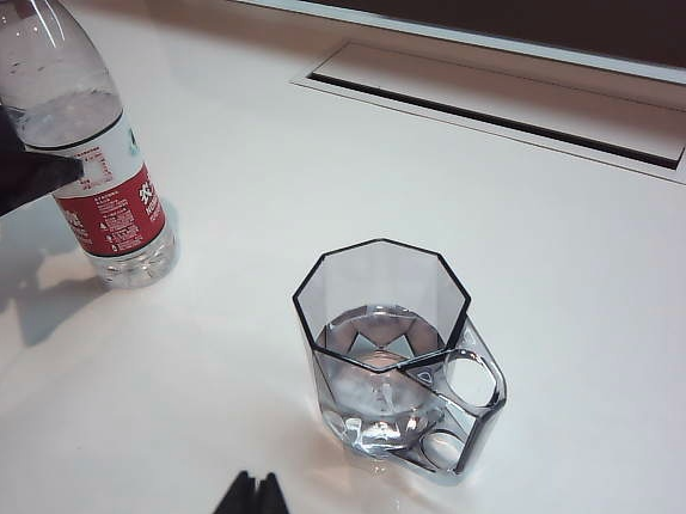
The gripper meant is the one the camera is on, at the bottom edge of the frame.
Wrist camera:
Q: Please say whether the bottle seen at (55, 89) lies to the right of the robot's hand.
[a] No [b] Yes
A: a
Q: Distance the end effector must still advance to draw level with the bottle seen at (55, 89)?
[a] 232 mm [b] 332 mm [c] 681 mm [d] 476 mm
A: a
